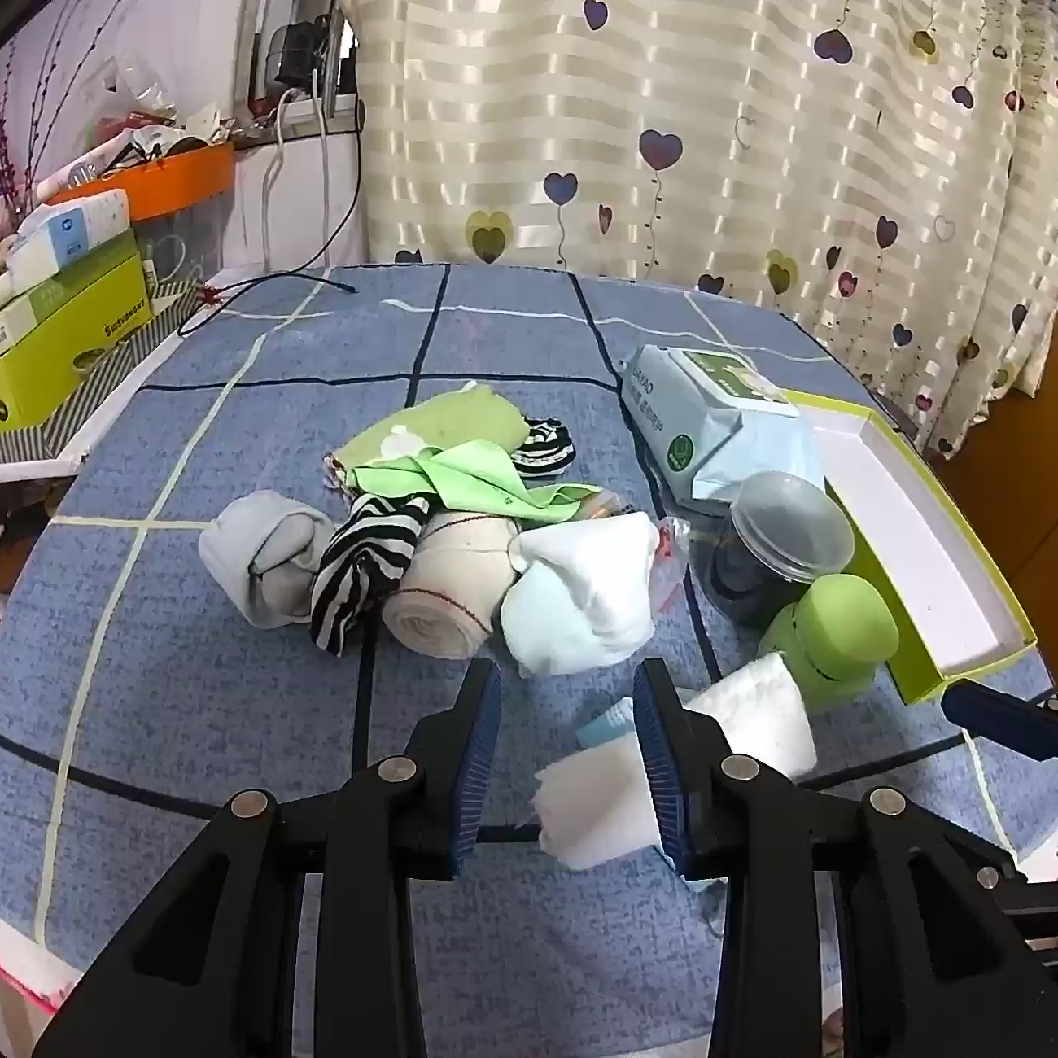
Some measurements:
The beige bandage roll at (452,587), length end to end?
about 6.6 cm
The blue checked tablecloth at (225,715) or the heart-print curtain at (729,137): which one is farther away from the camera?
the heart-print curtain
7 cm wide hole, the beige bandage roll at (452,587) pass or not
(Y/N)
Y
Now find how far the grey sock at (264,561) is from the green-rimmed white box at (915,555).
about 42.9 cm
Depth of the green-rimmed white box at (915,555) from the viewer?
about 32.5 cm
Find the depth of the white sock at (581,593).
about 19.3 cm
